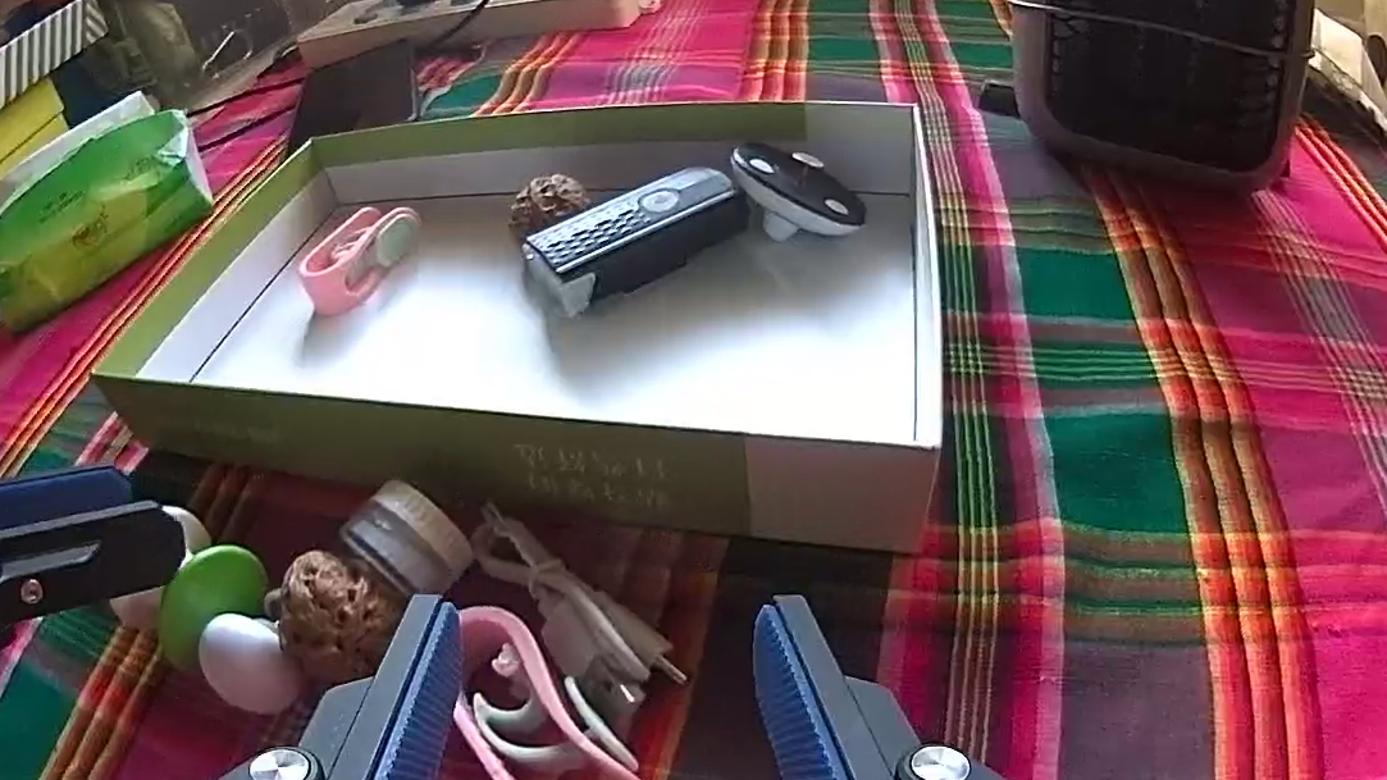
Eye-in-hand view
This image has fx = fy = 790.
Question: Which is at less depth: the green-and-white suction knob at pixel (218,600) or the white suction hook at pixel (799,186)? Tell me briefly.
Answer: The green-and-white suction knob is closest.

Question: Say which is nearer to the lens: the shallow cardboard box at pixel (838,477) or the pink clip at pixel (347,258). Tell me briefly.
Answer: The shallow cardboard box is in front.

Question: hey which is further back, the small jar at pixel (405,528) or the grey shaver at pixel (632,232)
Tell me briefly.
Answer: Probably the grey shaver.

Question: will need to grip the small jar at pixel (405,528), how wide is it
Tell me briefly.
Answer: roughly 26 mm

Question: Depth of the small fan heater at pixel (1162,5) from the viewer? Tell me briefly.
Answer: Approximately 187 mm.

